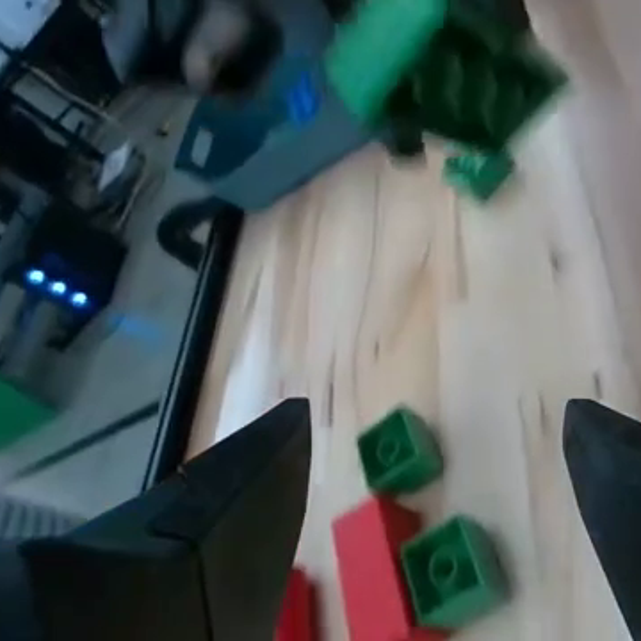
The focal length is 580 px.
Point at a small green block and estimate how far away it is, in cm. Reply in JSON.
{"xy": [476, 171], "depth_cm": 34.4}
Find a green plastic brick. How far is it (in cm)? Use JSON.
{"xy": [454, 577], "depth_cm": 22.5}
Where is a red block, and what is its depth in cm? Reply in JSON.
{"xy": [373, 531], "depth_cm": 25.0}
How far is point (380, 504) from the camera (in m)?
0.257
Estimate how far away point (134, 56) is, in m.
0.175
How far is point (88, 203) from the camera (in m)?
4.291
